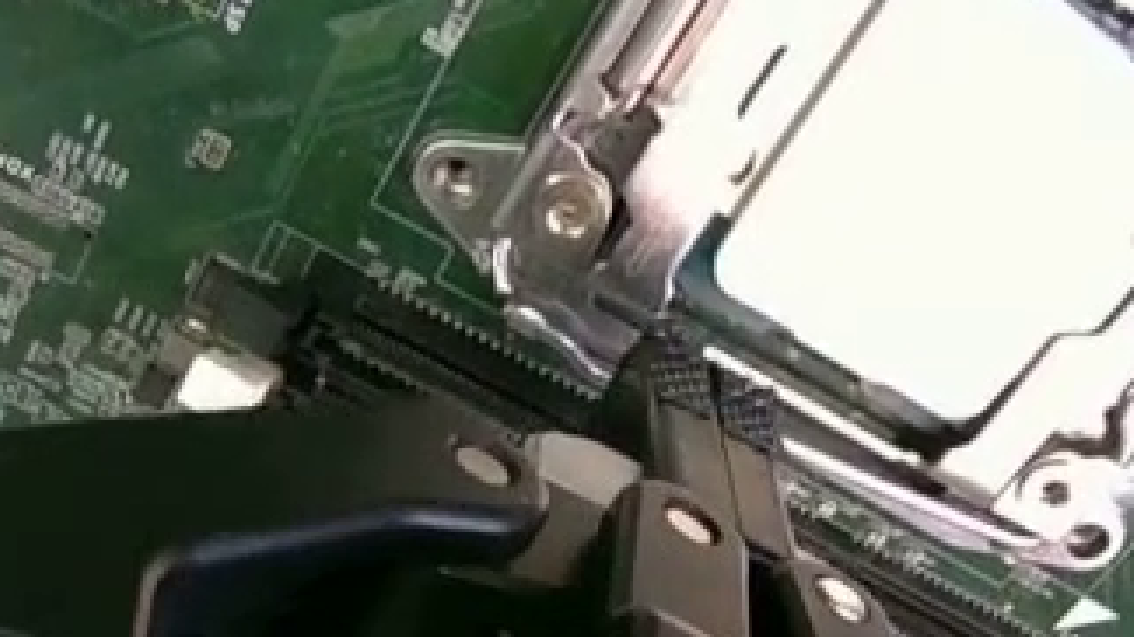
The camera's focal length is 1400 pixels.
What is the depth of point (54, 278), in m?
0.166
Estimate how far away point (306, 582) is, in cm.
9.8
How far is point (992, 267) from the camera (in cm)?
15.4
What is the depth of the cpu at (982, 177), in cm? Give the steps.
Actual span ≈ 4.4 cm
Edges: (854, 370), (1087, 20)
Apparent span = √((1087 - 854)² + (370 - 20)²) = 420 px
Distance from the camera = focal length · actual span / apparent span = 1400 · 4.4 / 420 = 14.7 cm
